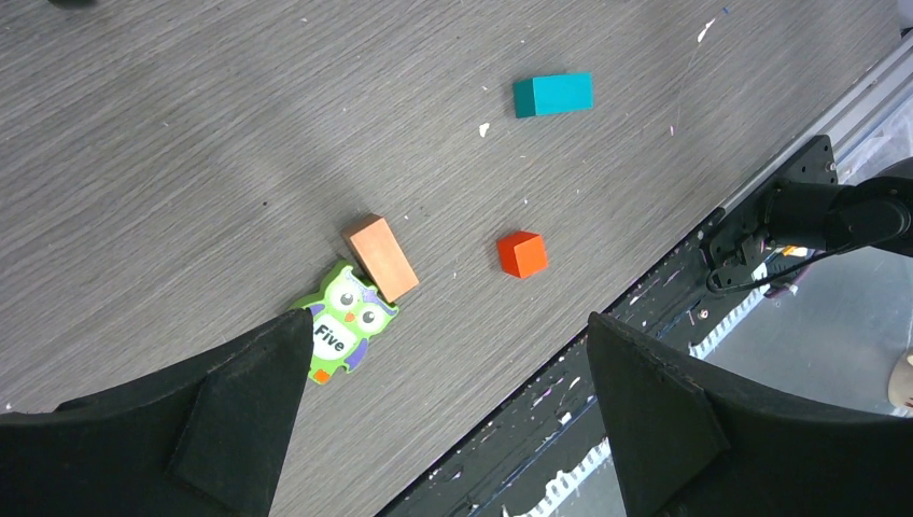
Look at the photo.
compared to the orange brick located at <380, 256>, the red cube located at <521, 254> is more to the right in this shot.
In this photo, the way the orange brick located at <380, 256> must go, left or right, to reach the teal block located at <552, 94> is right.
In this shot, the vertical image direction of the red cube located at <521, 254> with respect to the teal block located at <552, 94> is down.
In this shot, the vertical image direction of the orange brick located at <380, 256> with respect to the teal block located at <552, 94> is down.
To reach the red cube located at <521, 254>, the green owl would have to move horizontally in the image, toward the right.
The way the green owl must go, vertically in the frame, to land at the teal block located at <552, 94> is up.
